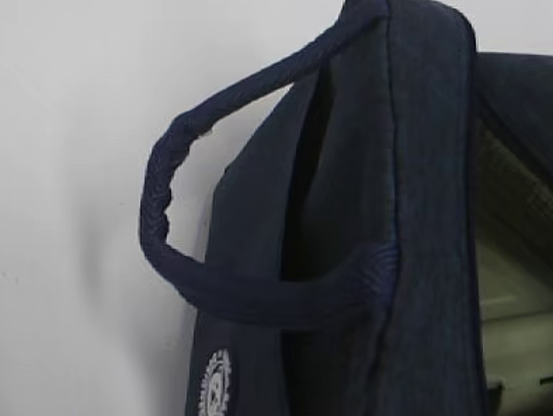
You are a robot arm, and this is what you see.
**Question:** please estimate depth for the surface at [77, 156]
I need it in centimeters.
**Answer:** 41.4 centimeters

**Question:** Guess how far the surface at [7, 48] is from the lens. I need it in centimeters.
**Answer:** 44.6 centimeters

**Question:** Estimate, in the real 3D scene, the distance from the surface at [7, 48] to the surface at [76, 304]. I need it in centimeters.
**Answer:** 18.9 centimeters

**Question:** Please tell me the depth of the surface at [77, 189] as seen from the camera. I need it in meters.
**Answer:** 0.402 meters

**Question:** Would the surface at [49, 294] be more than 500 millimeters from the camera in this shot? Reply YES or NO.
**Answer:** NO

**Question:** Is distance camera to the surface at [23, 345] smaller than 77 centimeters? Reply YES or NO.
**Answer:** YES

